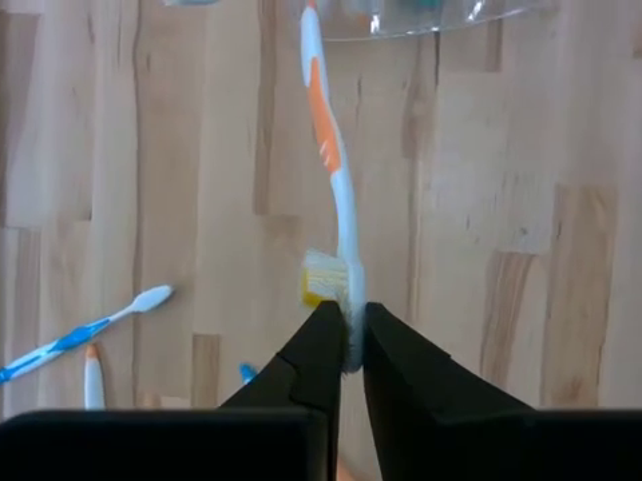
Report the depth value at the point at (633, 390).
0.314 m
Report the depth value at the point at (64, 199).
0.341 m
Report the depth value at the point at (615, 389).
0.315 m
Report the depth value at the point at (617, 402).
0.316 m
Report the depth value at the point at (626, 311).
0.313 m
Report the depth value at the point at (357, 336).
0.104 m
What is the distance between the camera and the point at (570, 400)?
0.318 m
